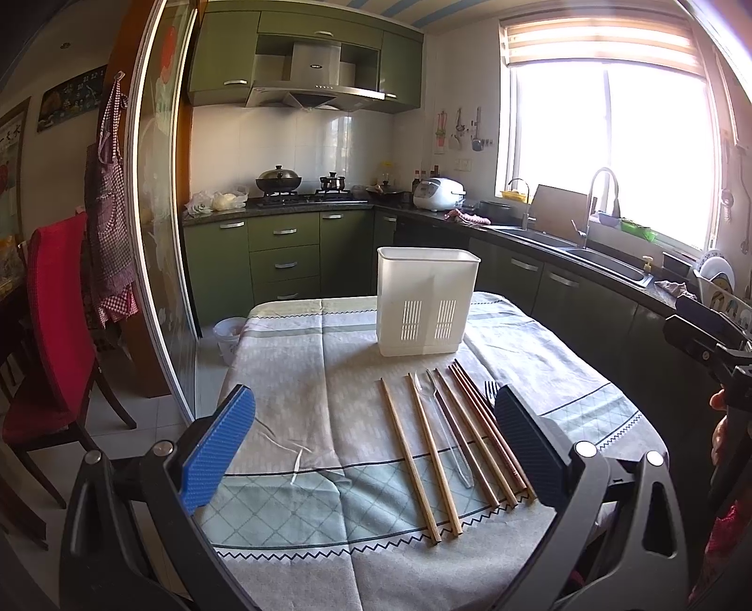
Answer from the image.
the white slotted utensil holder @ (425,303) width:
14.1 cm.
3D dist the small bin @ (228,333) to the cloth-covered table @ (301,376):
134.8 cm.
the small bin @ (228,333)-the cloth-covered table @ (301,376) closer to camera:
The cloth-covered table.
